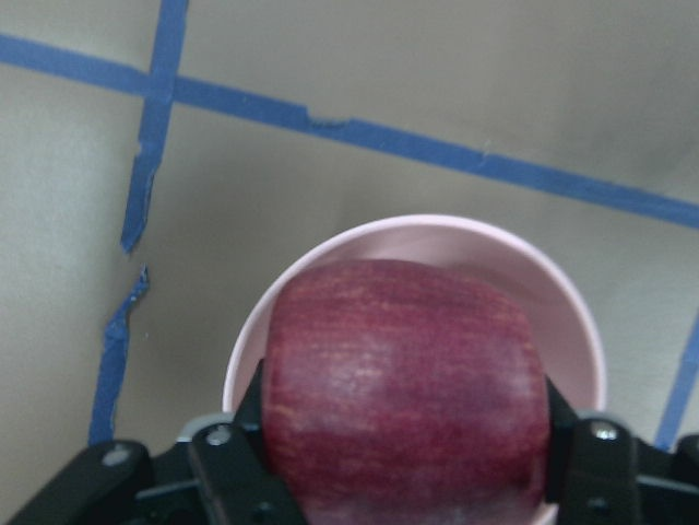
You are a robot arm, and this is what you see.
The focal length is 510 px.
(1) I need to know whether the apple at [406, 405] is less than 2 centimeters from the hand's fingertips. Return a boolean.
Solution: false
